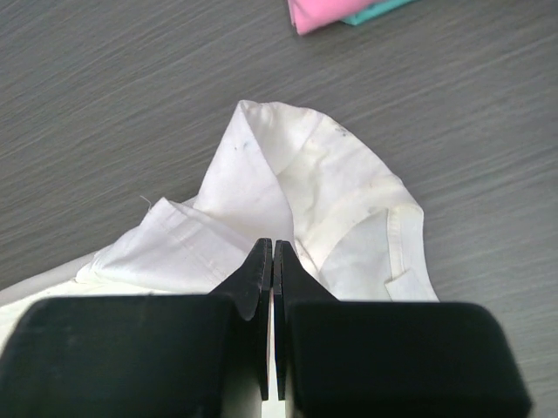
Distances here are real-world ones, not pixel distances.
need distance the spot at (24,91) to the spot at (235,273)
Tell me briefly.
roughly 43.0cm

quick check: the spot at (50,222) or the spot at (411,256) closer to cam? Tell me briefly.
The spot at (411,256), it seems.

What margin of depth does the spot at (502,200) have over the spot at (235,273)? Tell me briefly.
My estimate is 15.8cm.

